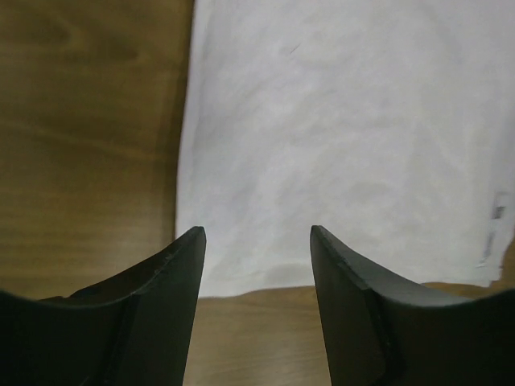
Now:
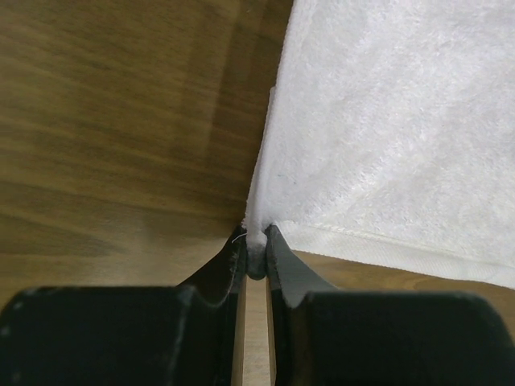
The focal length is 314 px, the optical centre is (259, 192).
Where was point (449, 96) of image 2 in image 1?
[276, 179]
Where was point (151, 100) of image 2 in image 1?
[85, 223]
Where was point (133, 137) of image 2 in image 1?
[78, 246]
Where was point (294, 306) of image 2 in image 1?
on the gripper
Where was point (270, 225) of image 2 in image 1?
moved
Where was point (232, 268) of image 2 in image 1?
on the gripper
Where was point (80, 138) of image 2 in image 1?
[45, 254]
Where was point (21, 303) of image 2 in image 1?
on the gripper
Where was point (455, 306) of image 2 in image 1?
on the gripper
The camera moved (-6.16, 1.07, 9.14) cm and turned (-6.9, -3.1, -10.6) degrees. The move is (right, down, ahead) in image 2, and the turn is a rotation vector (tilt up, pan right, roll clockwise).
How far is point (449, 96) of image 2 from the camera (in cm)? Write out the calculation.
Match in image 1: (276, 179)
Lens distortion: small
Corrected for the turn = (276, 179) rotated by (6.9, 3.1, 10.6) degrees = (299, 146)
Parallax in x = 299 - 449 = -150 px
Pixels from centre = 299 - 259 = 40 px
Depth = (focal length · move right - pixels from centre · move ahead) / parallax = (314 · (-6.16) - 40 · 9.14) / (-150) = (-1934.24 - 365.6) / (-150) = -2299.84 / (-150) = 15.3 cm
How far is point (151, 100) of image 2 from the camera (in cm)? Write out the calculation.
Match in image 1: (85, 223)
Lens distortion: small
Corrected for the turn = (85, 223) rotated by (6.9, 3.1, 10.6) degrees = (107, 155)
Parallax in y = 155 - 100 = 55 px
Pixels from centre = 155 - 192 = -37 px
Depth = (focal length · move down - pixels from centre · move ahead) / parallax = (314 · 1.07 - (-37) · 9.14) / 55 = (335.98 - (-338.18)) / 55 = 674.16 / 55 = 12.3 cm
